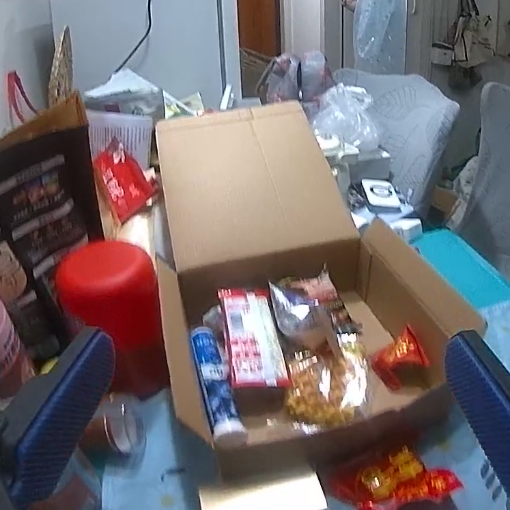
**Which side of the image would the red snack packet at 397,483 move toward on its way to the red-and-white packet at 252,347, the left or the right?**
Left

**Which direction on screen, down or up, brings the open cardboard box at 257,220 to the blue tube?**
Down

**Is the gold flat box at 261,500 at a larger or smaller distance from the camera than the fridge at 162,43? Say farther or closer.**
Closer

